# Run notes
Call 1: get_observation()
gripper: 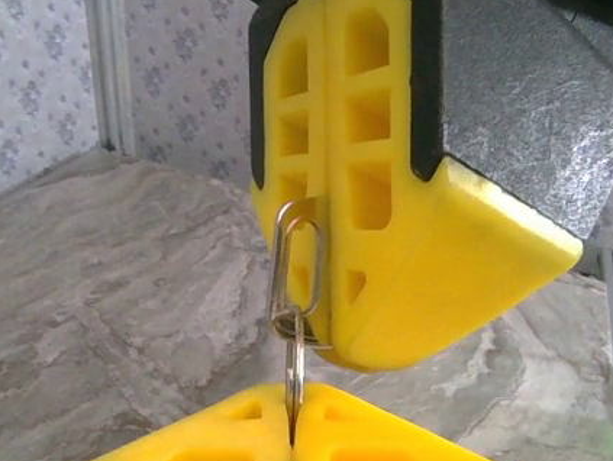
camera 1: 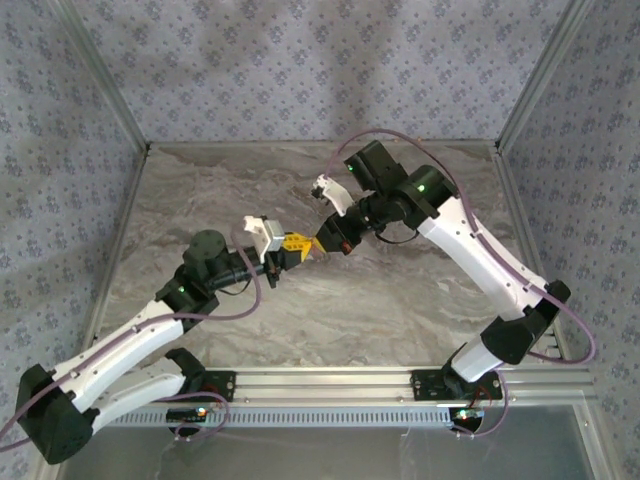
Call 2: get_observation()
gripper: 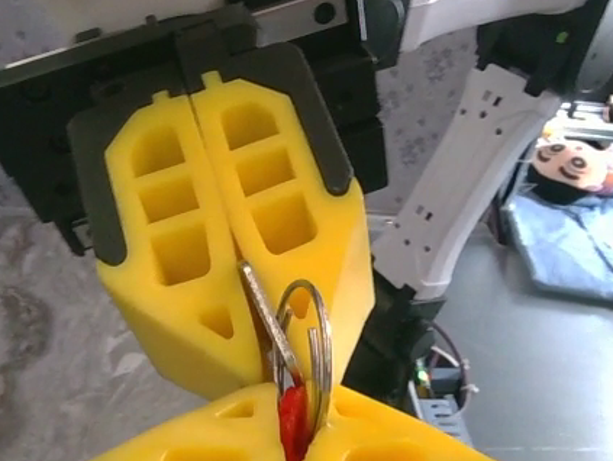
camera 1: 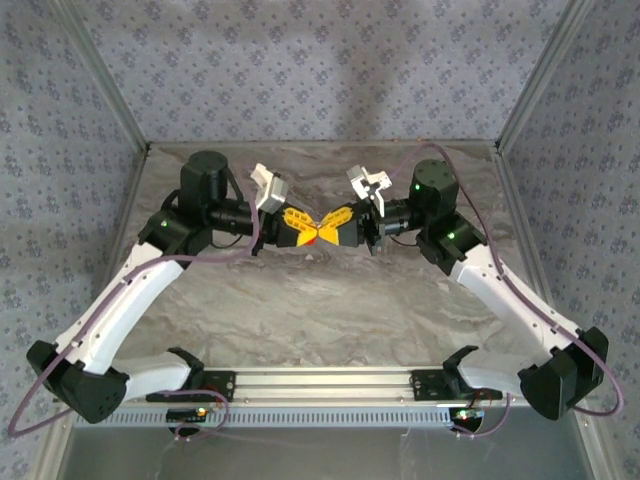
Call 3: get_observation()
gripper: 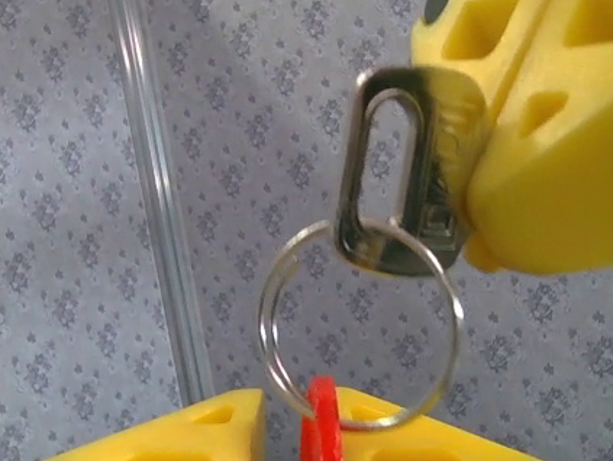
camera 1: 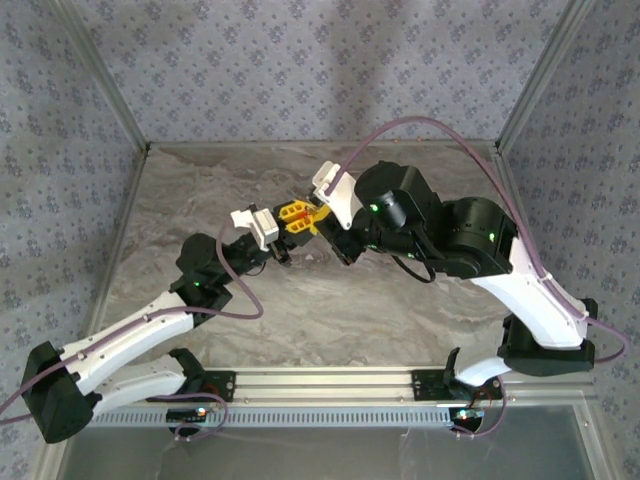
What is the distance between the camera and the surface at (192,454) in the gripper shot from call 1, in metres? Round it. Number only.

0.07

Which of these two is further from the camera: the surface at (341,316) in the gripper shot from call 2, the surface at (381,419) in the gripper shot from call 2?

surface at (341,316) in the gripper shot from call 2

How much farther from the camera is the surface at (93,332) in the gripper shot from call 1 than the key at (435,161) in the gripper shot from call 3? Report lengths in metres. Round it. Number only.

0.45

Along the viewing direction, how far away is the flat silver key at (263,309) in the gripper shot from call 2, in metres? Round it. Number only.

0.10

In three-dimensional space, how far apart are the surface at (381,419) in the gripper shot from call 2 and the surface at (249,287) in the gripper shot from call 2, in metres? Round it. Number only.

0.03

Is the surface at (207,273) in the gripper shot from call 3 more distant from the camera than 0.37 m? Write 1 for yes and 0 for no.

1

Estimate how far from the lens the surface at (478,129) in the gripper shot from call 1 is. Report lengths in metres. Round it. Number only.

0.08

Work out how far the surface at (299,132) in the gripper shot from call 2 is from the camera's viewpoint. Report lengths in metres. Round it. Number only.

0.11

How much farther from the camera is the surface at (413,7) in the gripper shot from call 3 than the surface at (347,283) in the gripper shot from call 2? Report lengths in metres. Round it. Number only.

0.58

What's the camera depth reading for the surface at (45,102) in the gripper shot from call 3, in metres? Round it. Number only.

0.73

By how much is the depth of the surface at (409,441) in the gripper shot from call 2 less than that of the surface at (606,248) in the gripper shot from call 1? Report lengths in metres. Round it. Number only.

0.65

